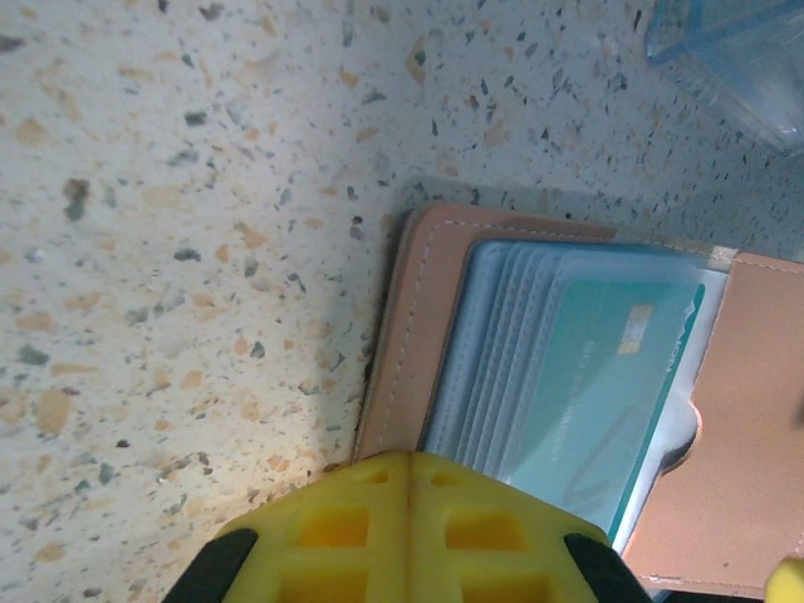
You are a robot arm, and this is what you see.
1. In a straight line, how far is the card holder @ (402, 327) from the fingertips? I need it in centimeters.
3.3 cm
